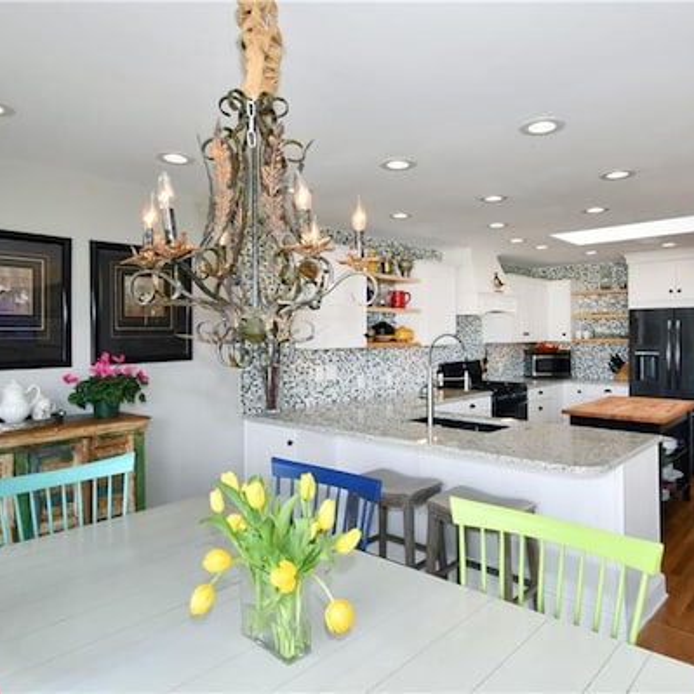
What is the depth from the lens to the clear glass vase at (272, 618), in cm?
116.4
